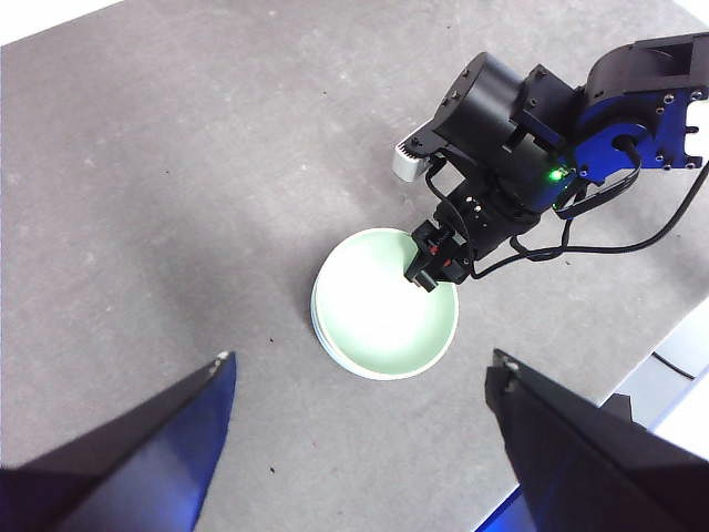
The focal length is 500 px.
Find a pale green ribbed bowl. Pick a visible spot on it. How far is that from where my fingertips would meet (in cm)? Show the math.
Where the fingertips would meet: pixel (366, 387), depth ≈ 12.3 cm
Pale green ribbed bowl: pixel (382, 327), depth ≈ 49.0 cm
Ahead = object depth - fingertip depth = 49.0 - 12.3 = 36.7 cm
Right of the fingertips ≈ 1.9 cm
Down from the fingertips ≈ 3.0 cm
Distance = √(ahead² + right² + down²) = √(36.7² + 1.9² + 3.0²) = 36.9 cm
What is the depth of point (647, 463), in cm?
7.6
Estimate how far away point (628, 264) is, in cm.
60.0
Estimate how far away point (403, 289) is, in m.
0.504
